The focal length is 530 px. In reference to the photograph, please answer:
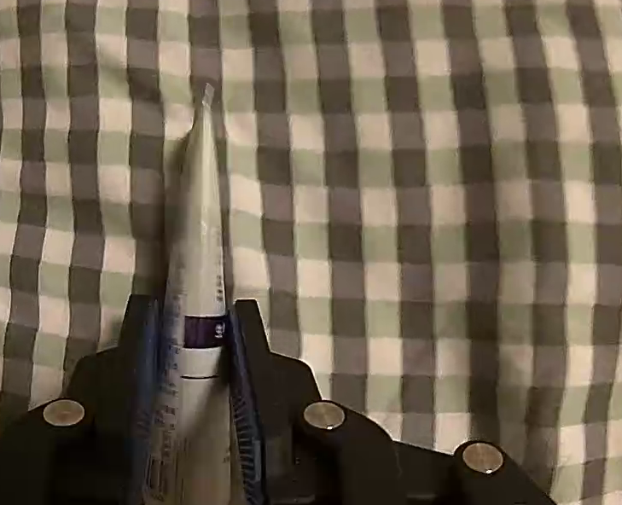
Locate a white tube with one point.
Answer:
[193,254]

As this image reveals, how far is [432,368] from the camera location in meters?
0.141

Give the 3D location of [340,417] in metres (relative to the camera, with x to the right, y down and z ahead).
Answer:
(0.006, 0.029, 0.090)

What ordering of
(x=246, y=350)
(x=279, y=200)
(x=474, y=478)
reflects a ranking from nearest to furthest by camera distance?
(x=474, y=478) < (x=246, y=350) < (x=279, y=200)

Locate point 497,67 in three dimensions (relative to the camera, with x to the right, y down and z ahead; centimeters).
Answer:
(6.1, -5.5, 15.2)

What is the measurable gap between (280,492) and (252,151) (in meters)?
0.098

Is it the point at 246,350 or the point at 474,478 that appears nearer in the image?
the point at 474,478

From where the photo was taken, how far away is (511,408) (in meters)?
0.142

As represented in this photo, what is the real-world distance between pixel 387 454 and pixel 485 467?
17 mm

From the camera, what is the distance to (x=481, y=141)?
15.3cm

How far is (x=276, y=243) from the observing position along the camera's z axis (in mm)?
146

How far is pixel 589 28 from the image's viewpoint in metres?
0.146

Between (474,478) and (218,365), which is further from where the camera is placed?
(218,365)

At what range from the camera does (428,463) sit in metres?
0.085

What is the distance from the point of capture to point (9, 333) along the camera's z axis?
0.405 ft

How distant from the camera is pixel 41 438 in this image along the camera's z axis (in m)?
0.073

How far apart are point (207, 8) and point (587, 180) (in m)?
0.127

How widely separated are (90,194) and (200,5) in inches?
2.55
